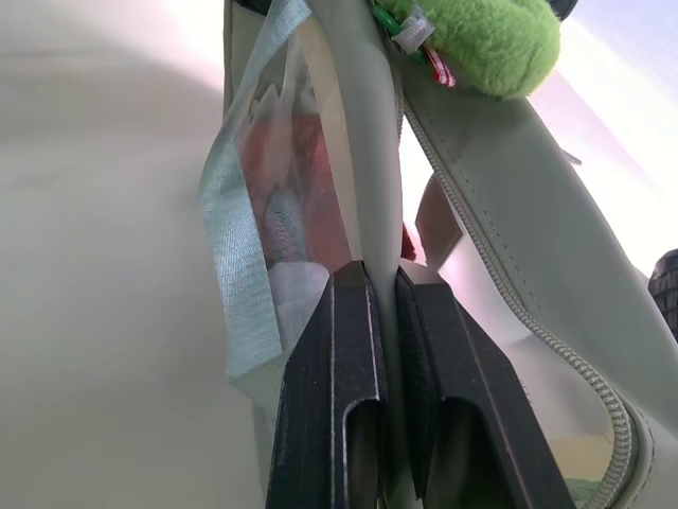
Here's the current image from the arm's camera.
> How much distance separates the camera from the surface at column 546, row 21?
102 millimeters
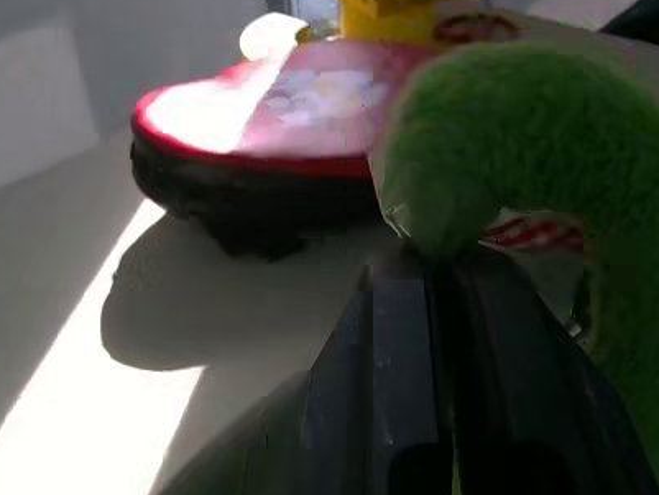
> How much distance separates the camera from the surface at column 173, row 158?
380 millimeters
